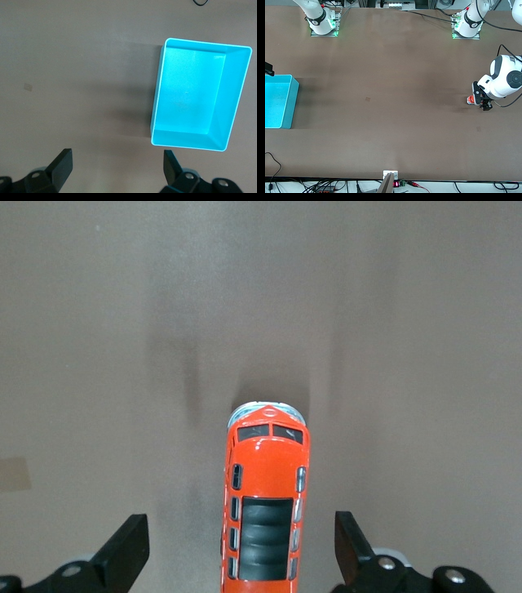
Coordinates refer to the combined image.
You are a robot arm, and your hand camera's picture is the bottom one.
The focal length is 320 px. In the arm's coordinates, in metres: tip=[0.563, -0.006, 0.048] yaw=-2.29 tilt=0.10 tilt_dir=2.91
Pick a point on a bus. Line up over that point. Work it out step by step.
Bus: pixel (265, 499)
Going straight down, the gripper lands at: (243, 519)
Offset right in the image ≈ 0.011 m
Offset up in the image ≈ 0.011 m
Image right, in the arm's axes = (cos(yaw), sin(yaw)) = (cos(-2.29), sin(-2.29)) = (-0.659, -0.752)
Image up, in the arm's axes = (-sin(yaw), cos(yaw)) = (0.752, -0.659)
Move = offset right * image right + offset up * image up = 0.011 * (-0.659, -0.752) + 0.011 * (0.752, -0.659) = (0.001, -0.016) m
Target = tip + move = (0.563, -0.006) + (0.001, -0.016) = (0.564, -0.022) m
Length of the move = sqrt(0.001^2 + (-0.016)^2) = 0.016 m
Lined up before moving (within 0.02 m)? 0.016 < 0.02, so yes
